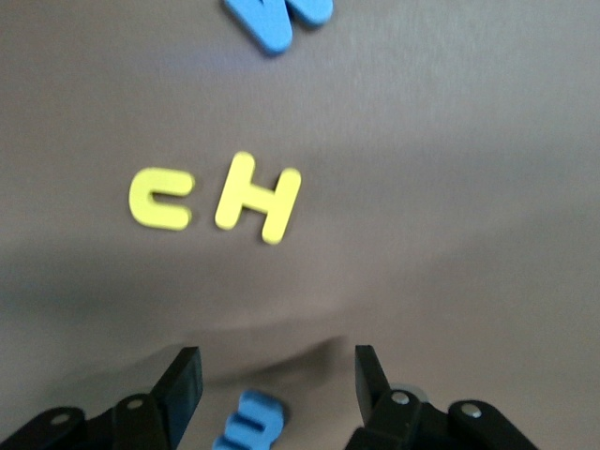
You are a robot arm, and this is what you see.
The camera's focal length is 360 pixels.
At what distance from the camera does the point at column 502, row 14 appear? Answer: 155 millimetres
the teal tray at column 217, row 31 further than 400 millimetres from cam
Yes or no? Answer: Teal tray not found
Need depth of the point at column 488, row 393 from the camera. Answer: 188 millimetres
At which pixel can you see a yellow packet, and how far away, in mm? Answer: No yellow packet visible
